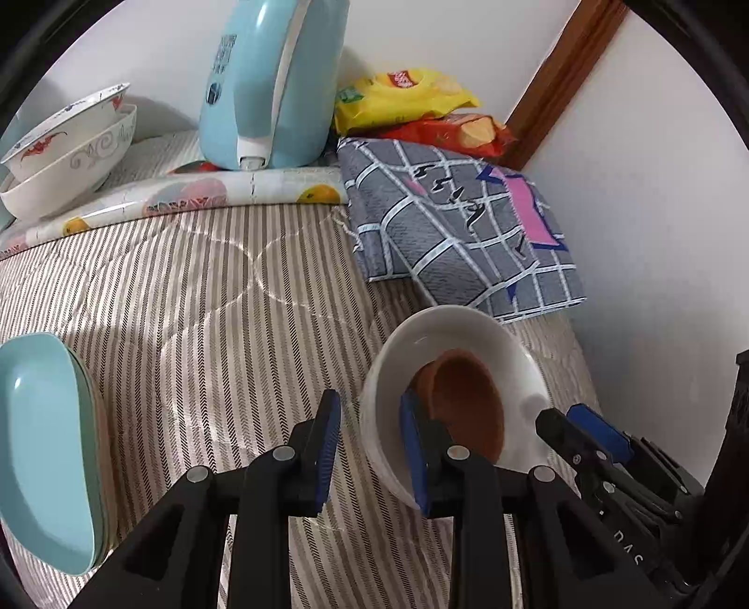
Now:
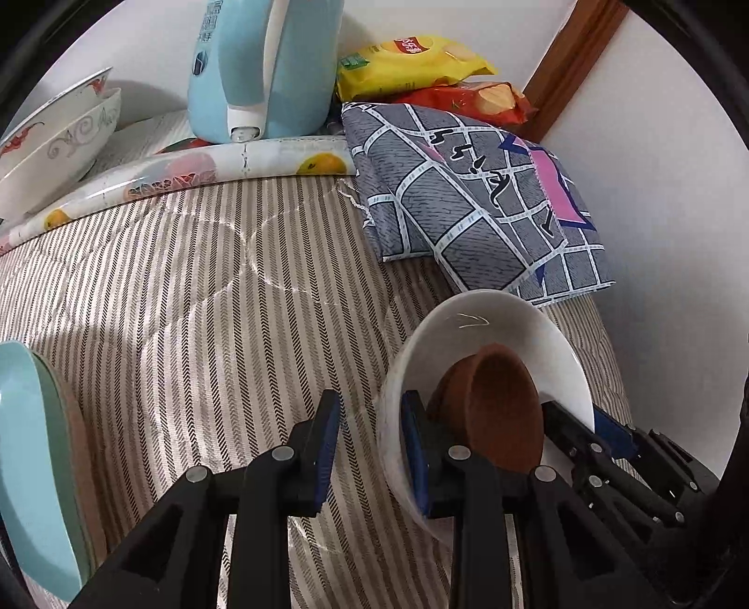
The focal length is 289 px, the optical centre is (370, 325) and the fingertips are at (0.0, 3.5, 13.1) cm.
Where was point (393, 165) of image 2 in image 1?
[380, 199]
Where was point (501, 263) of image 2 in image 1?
[466, 283]
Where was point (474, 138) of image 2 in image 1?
[454, 171]
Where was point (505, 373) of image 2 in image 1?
[470, 377]
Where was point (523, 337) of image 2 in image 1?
[485, 345]
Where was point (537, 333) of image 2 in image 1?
[497, 343]
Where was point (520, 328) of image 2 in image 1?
[481, 338]
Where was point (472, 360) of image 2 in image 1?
[436, 362]
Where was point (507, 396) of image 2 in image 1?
[472, 397]
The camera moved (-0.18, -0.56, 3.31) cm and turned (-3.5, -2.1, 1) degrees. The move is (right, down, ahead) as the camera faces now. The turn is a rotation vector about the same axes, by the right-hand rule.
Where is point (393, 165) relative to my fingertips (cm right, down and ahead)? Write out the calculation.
Same point in image 1: (380, 199)
Lens distortion: too large to triangulate
Depth by eye ≈ 15.9 cm
Right of the camera ≈ 1.4 cm
Down from the camera ≈ -10.0 cm
Offset = (right, down, depth) − fingertips = (1.4, -10.0, 15.9) − (0.0, 3.5, 13.1) = (1.4, -13.5, 2.8) cm
Would closing now pinch that exact spot? no
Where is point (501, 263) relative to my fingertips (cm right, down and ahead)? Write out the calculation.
Same point in image 1: (466, 283)
Lens distortion: too large to triangulate
Depth by eye ≈ 14.0 cm
Right of the camera ≈ 7.0 cm
Down from the camera ≈ -3.3 cm
Offset = (right, down, depth) − fingertips = (7.0, -3.3, 14.0) − (0.0, 3.5, 13.1) = (7.0, -6.8, 0.9) cm
Would closing now pinch that exact spot? no
